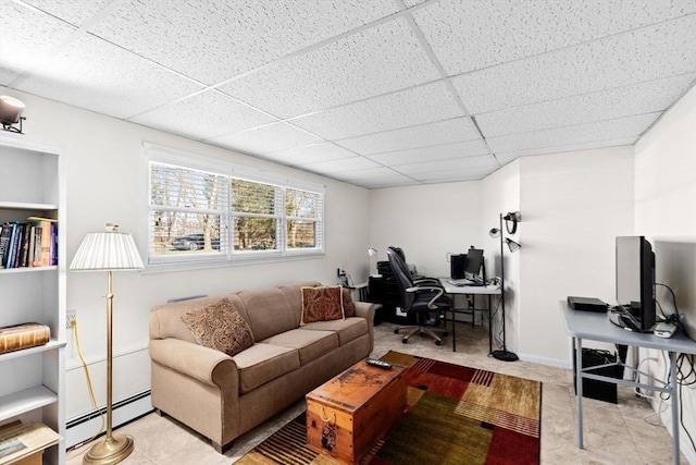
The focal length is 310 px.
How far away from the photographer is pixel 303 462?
200 centimetres

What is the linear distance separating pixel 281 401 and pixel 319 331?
81cm

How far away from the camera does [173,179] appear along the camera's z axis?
9.54 feet

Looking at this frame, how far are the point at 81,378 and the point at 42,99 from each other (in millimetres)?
1929

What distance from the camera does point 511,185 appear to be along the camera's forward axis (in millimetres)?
3867

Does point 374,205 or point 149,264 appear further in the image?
point 374,205

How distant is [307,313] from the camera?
139 inches

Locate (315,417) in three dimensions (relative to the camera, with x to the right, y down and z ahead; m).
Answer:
(-0.21, 1.22, 2.07)

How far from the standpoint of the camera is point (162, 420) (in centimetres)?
246

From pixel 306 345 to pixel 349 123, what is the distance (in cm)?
193

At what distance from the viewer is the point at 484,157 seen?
3.68m

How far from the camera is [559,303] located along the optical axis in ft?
10.3

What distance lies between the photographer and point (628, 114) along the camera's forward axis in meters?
2.36

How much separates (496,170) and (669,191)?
2205mm

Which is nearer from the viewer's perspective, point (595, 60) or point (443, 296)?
point (595, 60)

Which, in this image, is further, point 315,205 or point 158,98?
point 315,205

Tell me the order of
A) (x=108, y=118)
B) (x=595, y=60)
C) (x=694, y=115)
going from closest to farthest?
1. (x=595, y=60)
2. (x=694, y=115)
3. (x=108, y=118)

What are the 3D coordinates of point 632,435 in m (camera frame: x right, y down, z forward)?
(2.04, 1.45, 2.25)

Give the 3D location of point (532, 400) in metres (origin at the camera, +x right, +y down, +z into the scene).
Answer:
(1.61, 1.46, 2.74)

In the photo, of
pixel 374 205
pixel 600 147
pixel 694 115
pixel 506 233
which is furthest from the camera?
pixel 374 205

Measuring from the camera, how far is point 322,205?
15.6ft

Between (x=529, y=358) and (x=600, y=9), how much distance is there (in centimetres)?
346

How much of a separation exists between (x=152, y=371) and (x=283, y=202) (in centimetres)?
230
